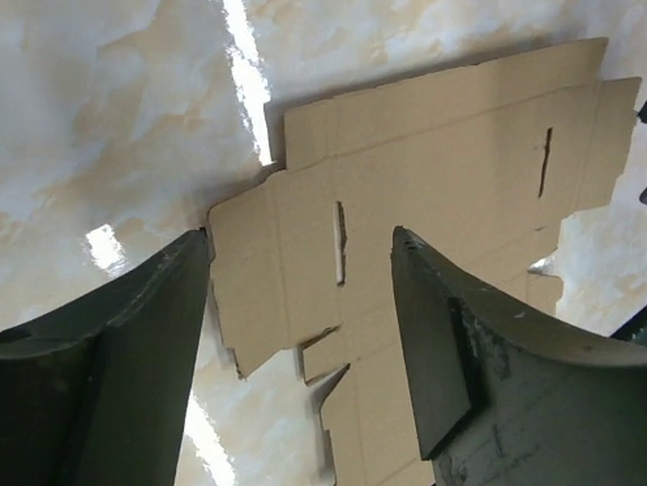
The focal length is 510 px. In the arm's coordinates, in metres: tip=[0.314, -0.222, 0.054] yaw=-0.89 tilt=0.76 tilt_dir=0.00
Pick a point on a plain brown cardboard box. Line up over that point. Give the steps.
Plain brown cardboard box: pixel (475, 156)
Where the gripper would land: (246, 205)
Offset right in the picture: about 0.114 m
Offset up in the picture: about 0.001 m
Picture right, in the arm's axes = (cos(yaw), sin(yaw)) = (cos(-0.89), sin(-0.89)) = (0.629, -0.777)
Picture up, in the arm's axes = (-sin(yaw), cos(yaw)) = (0.777, 0.629)
Move = offset right * picture right + offset up * picture up = 0.114 * (0.629, -0.777) + 0.001 * (0.777, 0.629) = (0.072, -0.088) m
Goal = tip + move = (0.314, -0.222) + (0.072, -0.088) = (0.386, -0.310) m
Distance to move = sqrt(0.072^2 + (-0.088)^2) = 0.114 m
Lined up already (within 0.02 m)? 0.114 >= 0.02, so no
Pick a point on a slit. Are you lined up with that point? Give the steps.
Slit: pixel (547, 146)
Where the gripper would land: (246, 205)
Offset right in the picture: about 0.165 m
Offset up in the picture: about 0.000 m
Picture right, in the arm's axes = (cos(yaw), sin(yaw)) = (cos(-0.89), sin(-0.89)) = (0.629, -0.777)
Picture up, in the arm's axes = (-sin(yaw), cos(yaw)) = (0.777, 0.629)
Move = offset right * picture right + offset up * picture up = 0.165 * (0.629, -0.777) + 0.000 * (0.777, 0.629) = (0.104, -0.128) m
Goal = tip + move = (0.314, -0.222) + (0.104, -0.128) = (0.418, -0.350) m
Distance to move = sqrt(0.104^2 + (-0.128)^2) = 0.165 m
Lined up (within 0.02 m)? 0.165 >= 0.02, so no
